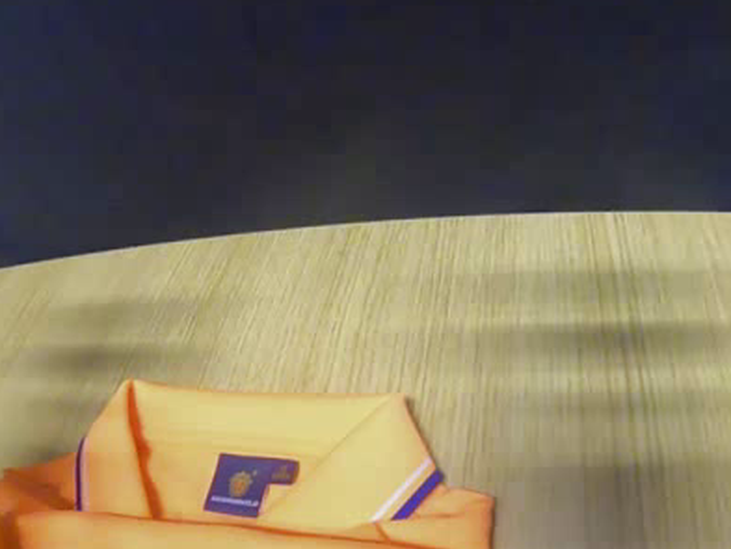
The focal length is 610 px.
### Looking at this photo, what's the depth of the point at x=698, y=196? Reply in plain English.
27.4 centimeters, roughly.

### Looking at this photo, what's the depth of the point at x=207, y=404? Reply in plain English.
25.3 centimeters, roughly.

### Looking at this photo, what's the depth of the point at x=49, y=8? Reply in plain English.
24.5 centimeters, roughly.

### Looking at this photo, what's the depth of the point at x=371, y=334? Reply in plain English.
27.5 centimeters, roughly.

### Looking at this photo, what's the depth of the point at x=214, y=391? Reply in plain English.
25.6 centimeters, roughly.

